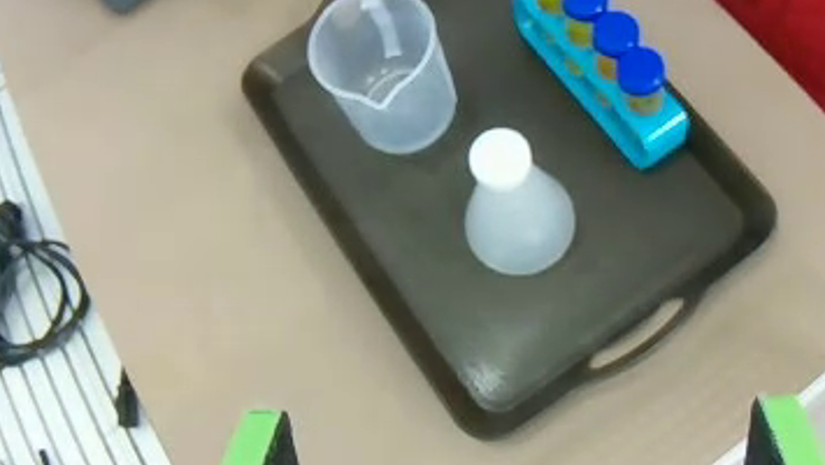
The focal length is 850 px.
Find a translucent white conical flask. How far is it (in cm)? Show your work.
Position in the image: (521, 215)
Edge pixels: (470, 202), (570, 202)
Apparent size = 570 - 470 = 100 px
Actual size ≈ 7.1 cm
Distance = focal length × actual size / apparent size = 850 × 7.1 / 100 = 60.4 cm
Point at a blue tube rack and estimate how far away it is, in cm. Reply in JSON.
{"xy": [651, 138], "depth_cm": 61.6}
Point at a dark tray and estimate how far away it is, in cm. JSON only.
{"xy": [505, 342], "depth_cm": 62.5}
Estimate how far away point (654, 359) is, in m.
0.612
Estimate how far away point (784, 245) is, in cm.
63.1
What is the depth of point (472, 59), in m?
0.717
